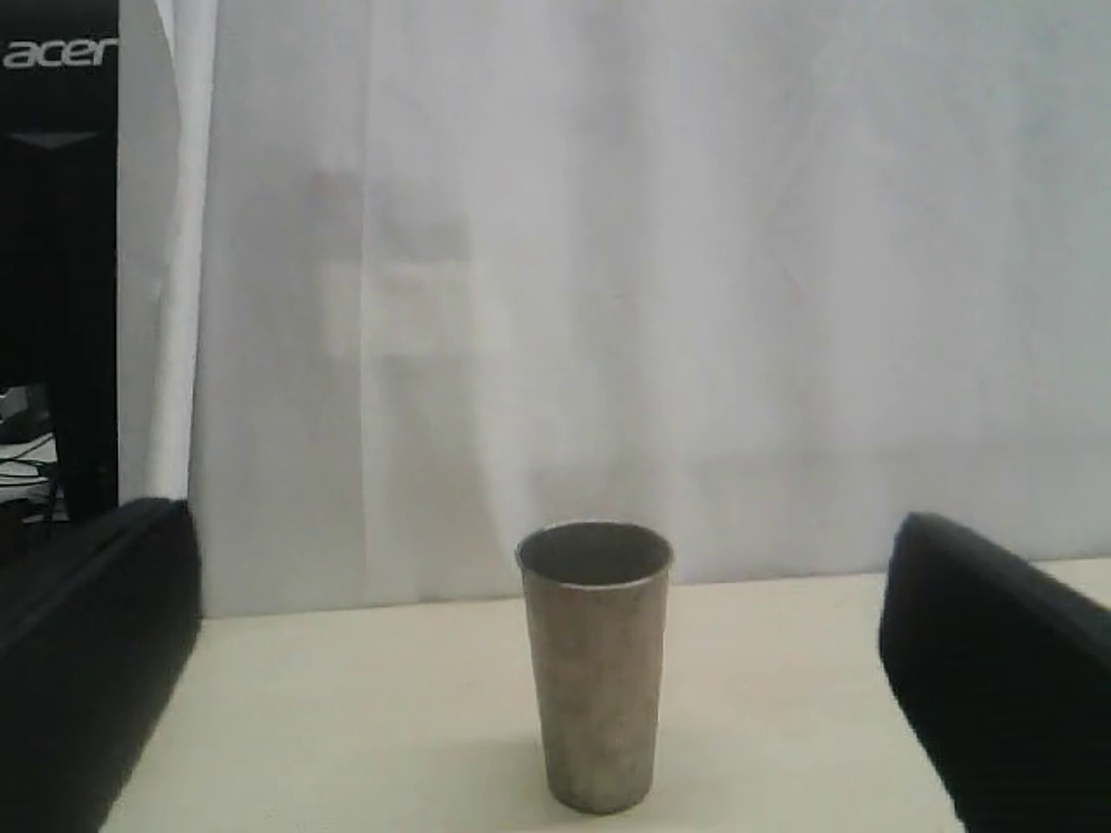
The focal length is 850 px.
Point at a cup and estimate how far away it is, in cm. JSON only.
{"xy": [596, 665], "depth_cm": 45.7}
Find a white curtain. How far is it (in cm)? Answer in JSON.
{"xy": [662, 278], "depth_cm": 69.0}
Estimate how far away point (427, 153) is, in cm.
65.4
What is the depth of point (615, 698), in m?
0.464
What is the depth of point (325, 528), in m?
0.707
